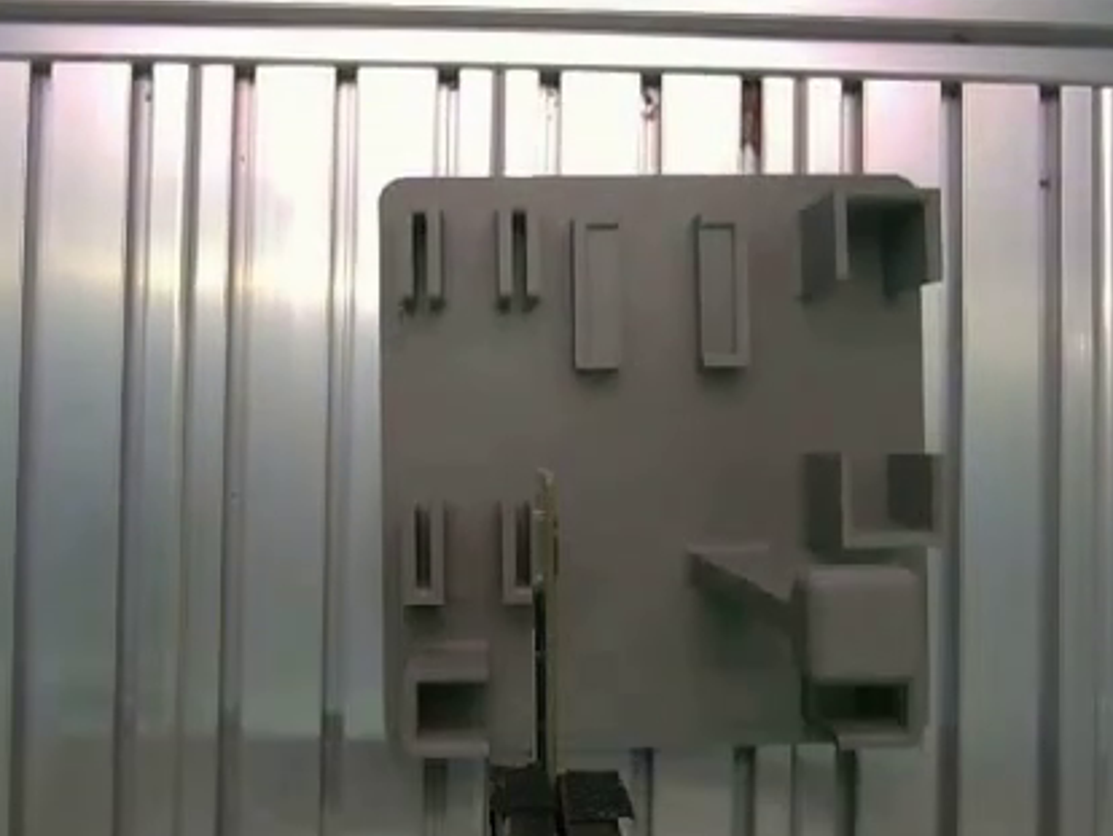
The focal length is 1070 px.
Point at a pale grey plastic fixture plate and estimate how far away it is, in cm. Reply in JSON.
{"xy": [689, 345], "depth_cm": 40.5}
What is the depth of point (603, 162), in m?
0.41
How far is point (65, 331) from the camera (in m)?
0.41
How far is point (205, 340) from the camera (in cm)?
41.2
